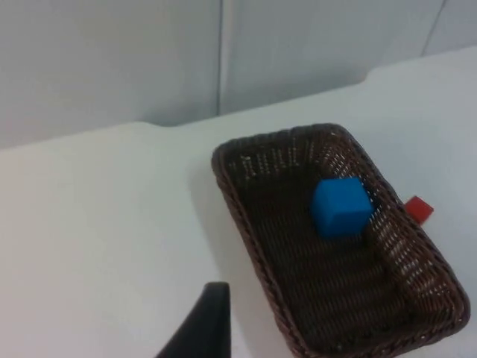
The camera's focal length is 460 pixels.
A grasp on the cube requires a jaw opening of about 8 cm.
The estimated depth of the cube from the camera is 51 cm.
